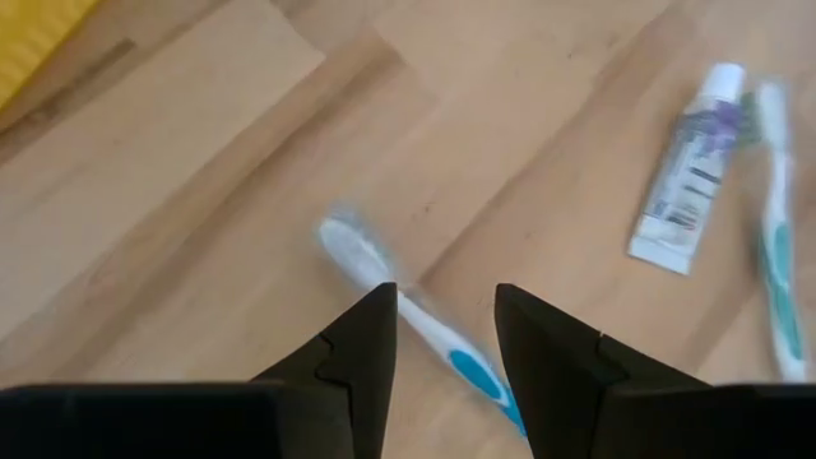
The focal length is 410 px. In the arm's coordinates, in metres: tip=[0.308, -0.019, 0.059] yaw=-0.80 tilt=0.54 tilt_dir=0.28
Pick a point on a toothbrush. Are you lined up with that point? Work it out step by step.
Toothbrush: at (358, 255)
Going straight down, the gripper lands at: (393, 296)
Gap right in the picture ≈ -0.018 m
Gap up in the picture ≈ 0.016 m
Picture right, in the arm's axes = (cos(yaw), sin(yaw)) = (cos(-0.80), sin(-0.80)) = (0.697, -0.717)
Picture up, in the arm's axes = (-sin(yaw), cos(yaw)) = (0.717, 0.697)
Move = gap right × picture right + gap up × picture up = -0.018 × (0.697, -0.717) + 0.016 × (0.717, 0.697) = (-0.001, 0.024) m
New position = tip + move = (0.308, -0.019) + (-0.001, 0.024) = (0.307, 0.005) m
Distance to move = √((-0.001)² + 0.024²) = 0.024 m
Lined up (within 0.02 m)? 0.024 ≥ 0.02, so no
